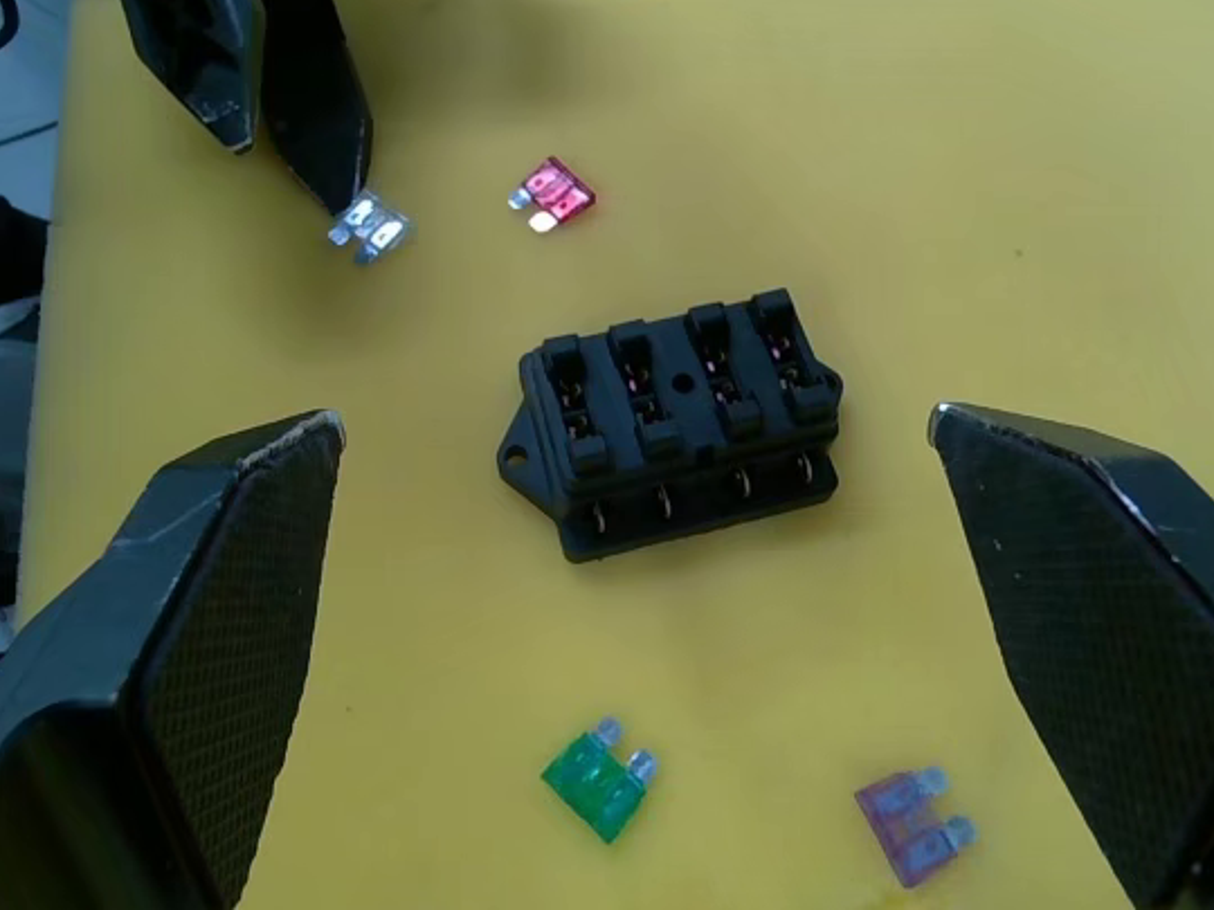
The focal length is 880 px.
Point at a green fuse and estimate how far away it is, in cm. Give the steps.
Position in the image: (596, 778)
Opposite edges: (571, 741), (637, 808)
Size in pixels = √((637 − 571)² + (808 − 741)²) = 94 px
Real size ≈ 1.8 cm
Distance = focal length × real size / size in pixels = 880 × 1.8 / 94 = 16.9 cm
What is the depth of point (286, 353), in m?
0.22
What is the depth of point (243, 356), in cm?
21.6
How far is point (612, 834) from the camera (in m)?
0.17
